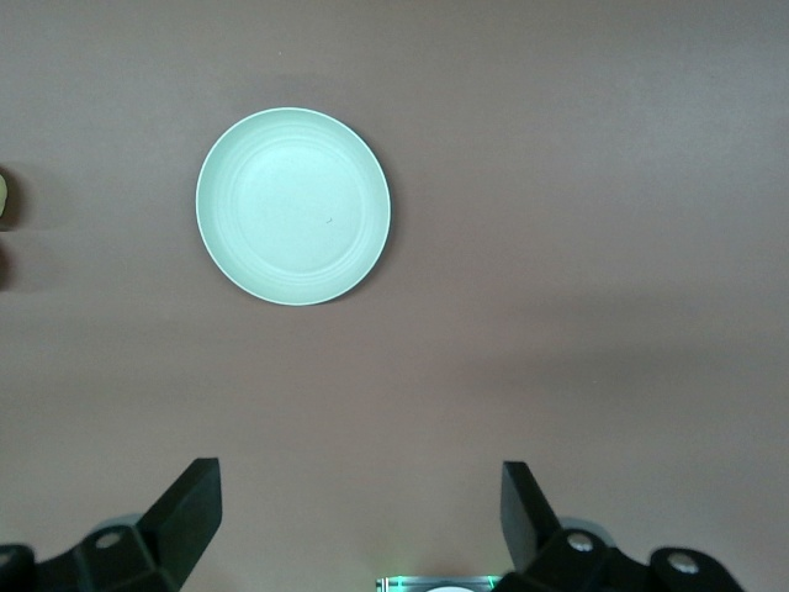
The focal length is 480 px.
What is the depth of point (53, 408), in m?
0.632
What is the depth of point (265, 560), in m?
0.667
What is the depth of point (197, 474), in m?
0.135
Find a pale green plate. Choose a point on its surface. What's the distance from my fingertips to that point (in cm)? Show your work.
Where the fingertips would meet: pixel (366, 471), depth: about 16.4 cm
Pale green plate: pixel (294, 209), depth: about 57.1 cm
Ahead = object depth - fingertip depth = 57.1 - 16.4 = 40.7 cm
Right of the fingertips: about -11.3 cm
Down from the fingertips: about -16.6 cm
Distance = sqrt(ahead^2 + right^2 + down^2) = sqrt(40.7^2 + (-11.3)^2 + (-16.6)^2) = 45.4 cm
